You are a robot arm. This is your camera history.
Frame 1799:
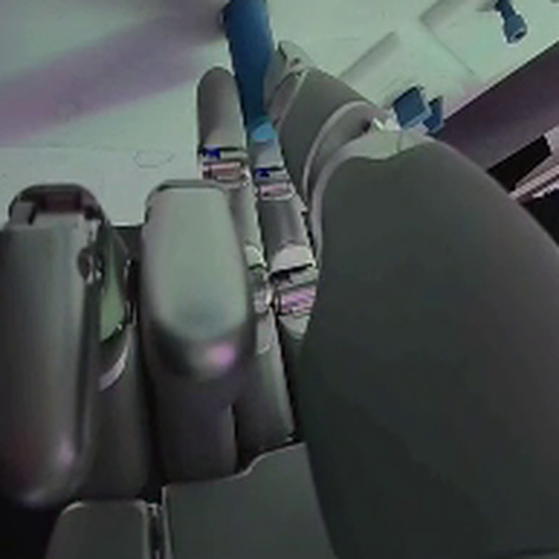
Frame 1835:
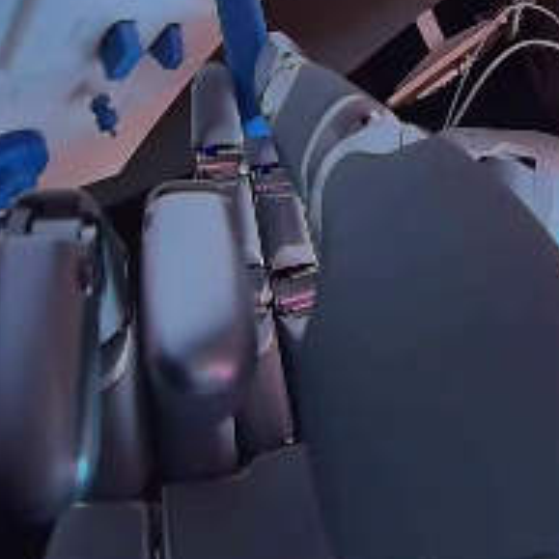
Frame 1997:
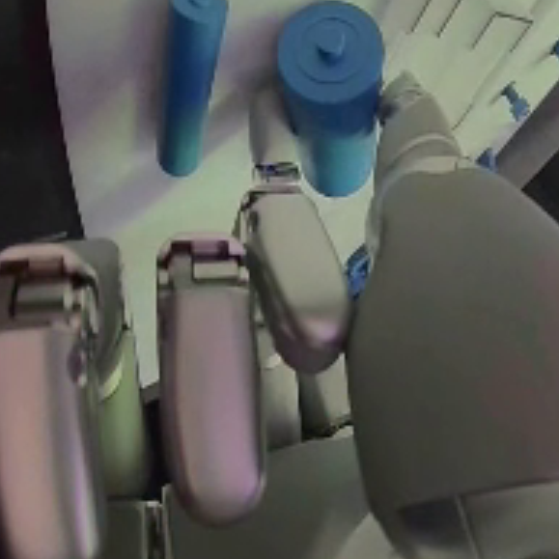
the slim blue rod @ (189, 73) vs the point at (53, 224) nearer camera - the slim blue rod @ (189, 73)
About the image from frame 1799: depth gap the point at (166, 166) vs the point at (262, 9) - 11.0 centimetres
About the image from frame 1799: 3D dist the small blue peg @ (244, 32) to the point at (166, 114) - 7.7 centimetres
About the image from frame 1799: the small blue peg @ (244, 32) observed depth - 11.8 centimetres
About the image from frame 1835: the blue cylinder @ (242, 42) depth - 13.0 centimetres
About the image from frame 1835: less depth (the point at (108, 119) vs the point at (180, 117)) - the point at (108, 119)
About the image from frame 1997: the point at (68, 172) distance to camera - 11.8 centimetres
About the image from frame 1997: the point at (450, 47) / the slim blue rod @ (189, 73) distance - 10.7 centimetres
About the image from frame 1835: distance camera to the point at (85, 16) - 16.7 centimetres
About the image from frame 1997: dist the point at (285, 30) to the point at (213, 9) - 2.8 centimetres
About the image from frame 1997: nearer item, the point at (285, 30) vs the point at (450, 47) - the point at (285, 30)
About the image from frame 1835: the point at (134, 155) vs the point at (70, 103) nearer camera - the point at (70, 103)
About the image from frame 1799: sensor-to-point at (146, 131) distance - 18.9 centimetres
